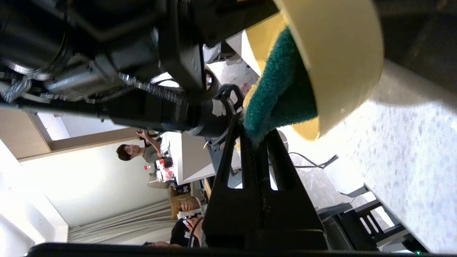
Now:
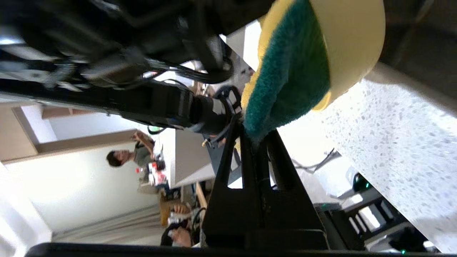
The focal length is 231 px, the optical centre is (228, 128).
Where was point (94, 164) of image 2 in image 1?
[104, 160]
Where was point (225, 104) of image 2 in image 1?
[226, 104]
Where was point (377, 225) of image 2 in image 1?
[391, 224]
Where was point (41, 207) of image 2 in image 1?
[57, 203]
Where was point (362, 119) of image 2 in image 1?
[373, 131]
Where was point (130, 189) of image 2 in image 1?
[141, 184]
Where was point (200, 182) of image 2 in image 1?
[208, 178]
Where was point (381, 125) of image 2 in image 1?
[396, 137]
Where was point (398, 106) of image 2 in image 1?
[417, 118]
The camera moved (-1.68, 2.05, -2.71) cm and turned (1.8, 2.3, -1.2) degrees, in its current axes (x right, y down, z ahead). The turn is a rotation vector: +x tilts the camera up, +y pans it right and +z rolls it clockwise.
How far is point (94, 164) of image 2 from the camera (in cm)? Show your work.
Match in image 1: (104, 160)
Lens distortion: small
Corrected for the turn = (104, 160) rotated by (-1.8, -2.3, 1.2) degrees = (90, 165)
Shift in x = 90 − 94 = -4 px, too small to triangulate
Estimated depth ≈ 344.7 cm
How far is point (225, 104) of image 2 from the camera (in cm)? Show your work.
Match in image 1: (226, 104)
Lens distortion: small
Corrected for the turn = (226, 104) rotated by (-1.8, -2.3, 1.2) degrees = (217, 111)
Shift in x = 217 − 225 = -8 px, too small to triangulate
Estimated depth ≈ 52.2 cm
